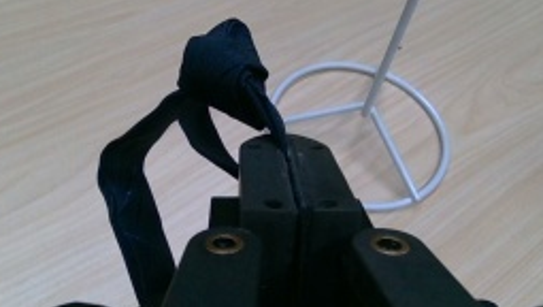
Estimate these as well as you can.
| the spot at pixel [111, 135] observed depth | 13 in |
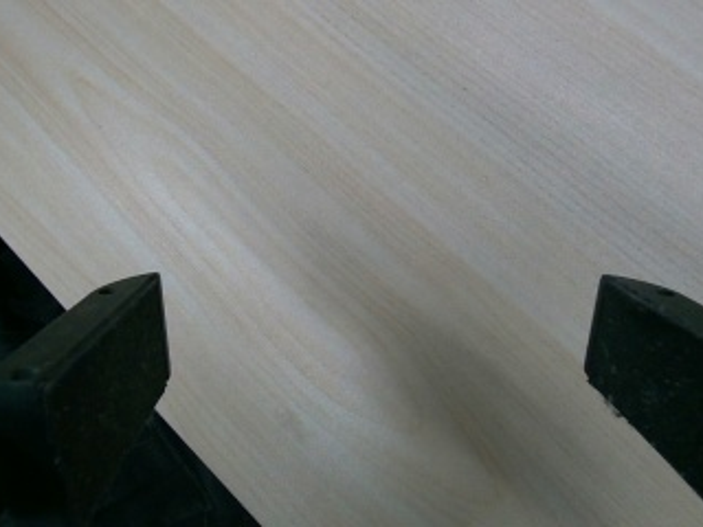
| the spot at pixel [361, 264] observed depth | 6 in |
